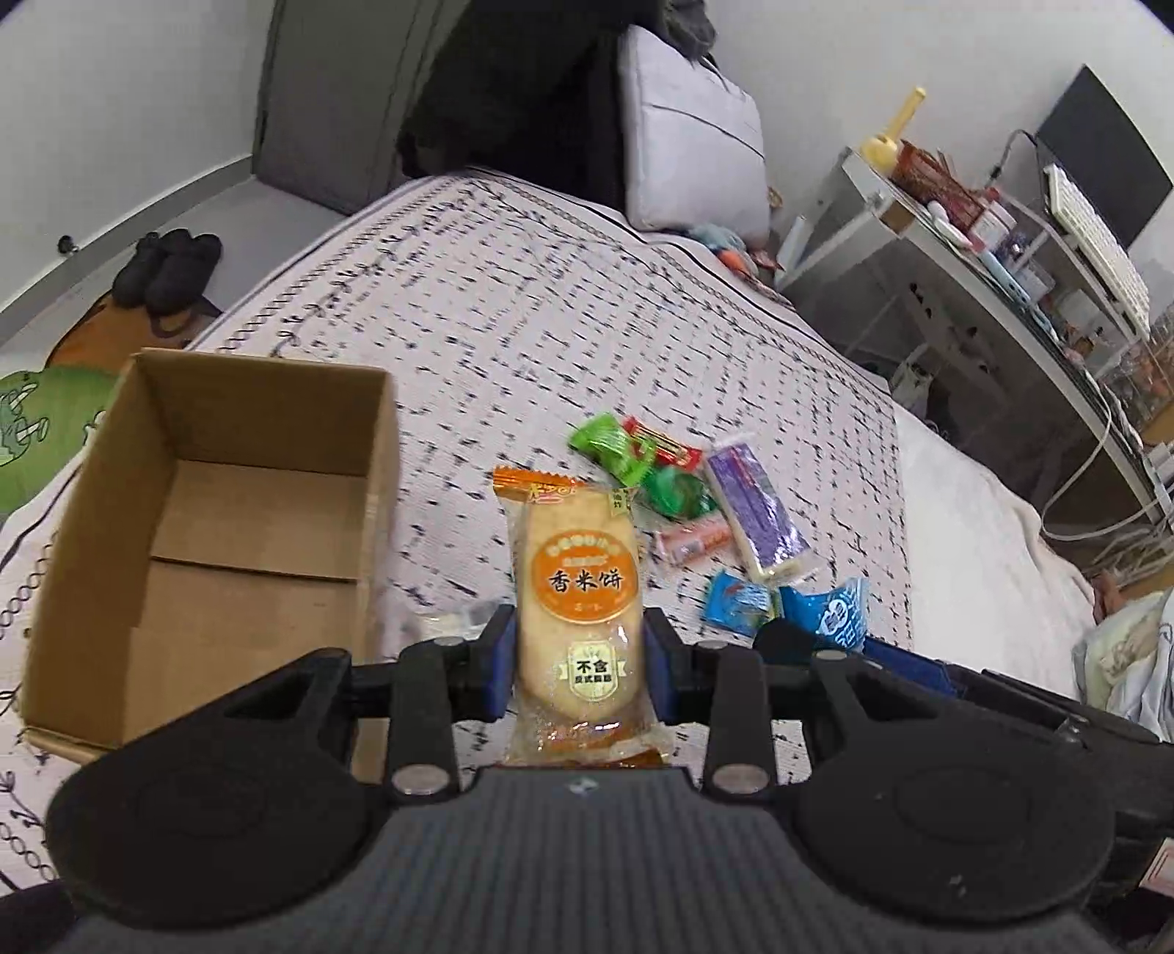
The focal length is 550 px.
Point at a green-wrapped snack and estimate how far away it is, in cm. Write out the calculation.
Position in the image: (625, 455)
Opposite edges: (584, 424), (648, 471)
Apparent span = √((648 - 584)² + (471 - 424)²) = 79 px
True span ≈ 5.9 cm
Depth = focal length × true span / apparent span = 550 × 5.9 / 79 = 41.1 cm
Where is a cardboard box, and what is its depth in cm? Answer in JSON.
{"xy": [221, 544], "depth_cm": 26.2}
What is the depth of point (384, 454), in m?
0.243
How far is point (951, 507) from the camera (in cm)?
57.8
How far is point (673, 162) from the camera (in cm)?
58.4
